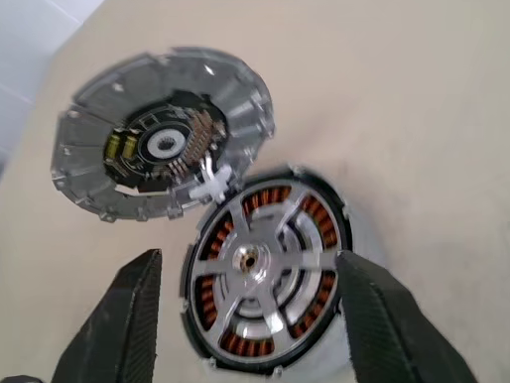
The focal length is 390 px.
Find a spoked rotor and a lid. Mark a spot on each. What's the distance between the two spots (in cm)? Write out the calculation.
Spoked rotor: at (264, 271), depth ≈ 15.8 cm
Lid: at (162, 146), depth ≈ 16.3 cm
Gap in the image plane ≈ 6.6 cm
Depth gap = 16.3 - 15.8 = 0.5 cm
Distance = √(gap in the image plane² + depth gap²) = √(6.6² + 0.5²) = 6.6 cm
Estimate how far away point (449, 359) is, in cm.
6.7
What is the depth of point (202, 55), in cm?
13.1
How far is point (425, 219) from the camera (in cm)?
14.3
